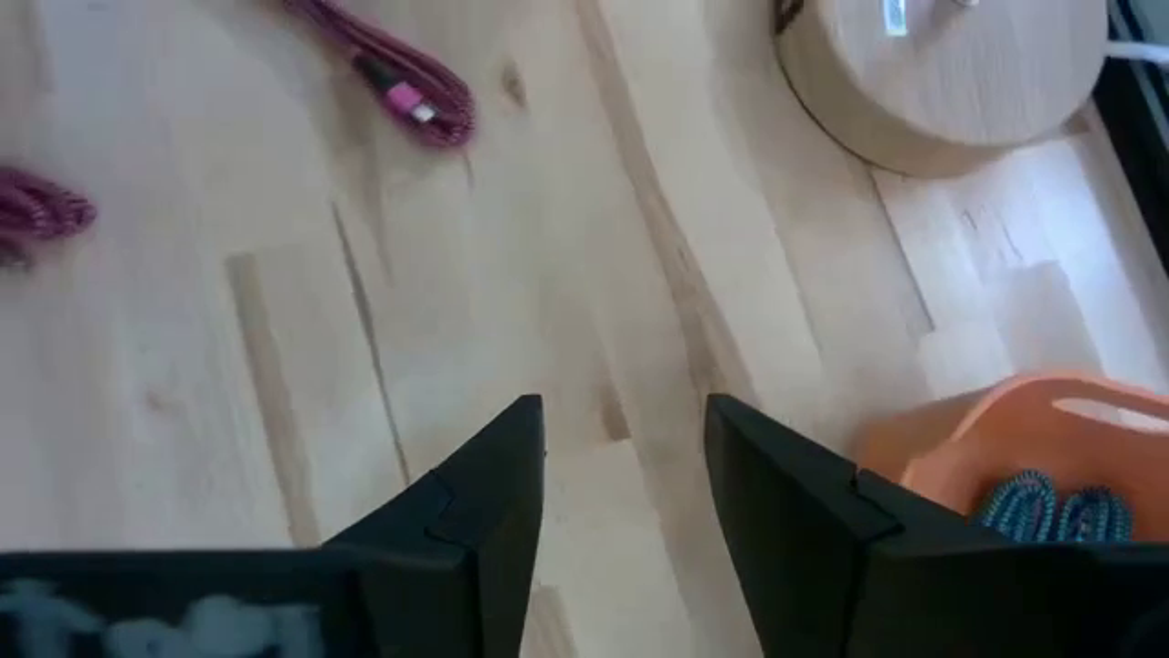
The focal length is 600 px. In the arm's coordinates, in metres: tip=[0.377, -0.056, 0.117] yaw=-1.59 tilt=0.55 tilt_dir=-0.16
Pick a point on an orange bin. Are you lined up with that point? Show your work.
Orange bin: at (1025, 441)
Spot straight below the gripper: (581, 431)
Gap right in the image ~ 0.187 m
Gap up in the image ~ -0.003 m
Image right, in the arm's axes = (cos(yaw), sin(yaw)) = (cos(-1.59), sin(-1.59)) = (-0.019, -1.000)
Image up, in the arm's axes = (-sin(yaw), cos(yaw)) = (1.000, -0.019)
Move = gap right * image right + gap up * image up = 0.187 * (-0.019, -1.000) + (-0.003) * (1.000, -0.019) = (-0.007, -0.187) m
Target = tip + move = (0.377, -0.056) + (-0.007, -0.187) = (0.370, -0.243) m
Length of the move = sqrt((-0.007)**2 + (-0.187)**2) = 0.187 m
Lined up (within 0.02 m)? 0.187 >= 0.02, so no
